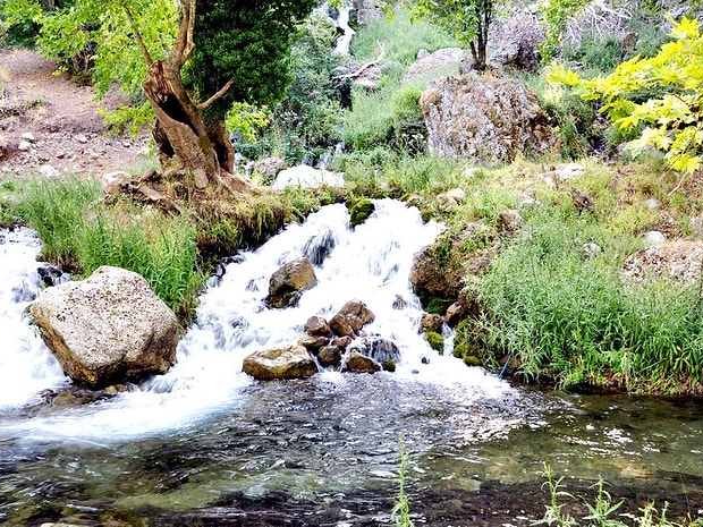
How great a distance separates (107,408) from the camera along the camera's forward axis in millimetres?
5761

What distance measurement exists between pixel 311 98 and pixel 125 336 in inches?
532

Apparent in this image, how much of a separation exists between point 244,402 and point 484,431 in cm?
247

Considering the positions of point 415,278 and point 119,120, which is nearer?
point 415,278

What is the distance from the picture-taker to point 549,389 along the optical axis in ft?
20.6

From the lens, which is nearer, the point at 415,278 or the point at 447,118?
the point at 415,278

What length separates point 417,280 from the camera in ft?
27.7

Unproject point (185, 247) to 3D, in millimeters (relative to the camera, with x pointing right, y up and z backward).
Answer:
(-2479, 237, -8391)

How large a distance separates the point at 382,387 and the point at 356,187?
5793 millimetres

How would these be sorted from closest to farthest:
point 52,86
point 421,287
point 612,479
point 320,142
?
point 612,479 < point 421,287 < point 320,142 < point 52,86

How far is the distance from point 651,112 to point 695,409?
3842 mm

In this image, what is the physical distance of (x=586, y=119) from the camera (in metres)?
13.6

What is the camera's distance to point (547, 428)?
5.08 m

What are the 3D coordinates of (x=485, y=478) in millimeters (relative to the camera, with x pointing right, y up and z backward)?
(952, -1528, -4024)

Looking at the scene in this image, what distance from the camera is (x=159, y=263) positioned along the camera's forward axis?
7.84m

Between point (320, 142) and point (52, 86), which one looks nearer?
point (320, 142)

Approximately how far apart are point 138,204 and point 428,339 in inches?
217

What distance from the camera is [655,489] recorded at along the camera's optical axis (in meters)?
3.87

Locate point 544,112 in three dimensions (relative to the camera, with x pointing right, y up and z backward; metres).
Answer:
(4.57, 3.56, -13.44)

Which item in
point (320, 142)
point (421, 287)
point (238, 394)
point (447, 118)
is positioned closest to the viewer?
point (238, 394)

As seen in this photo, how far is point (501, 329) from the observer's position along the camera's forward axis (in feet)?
22.8

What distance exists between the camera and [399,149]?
14952 mm

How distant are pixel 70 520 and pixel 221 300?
5359 millimetres
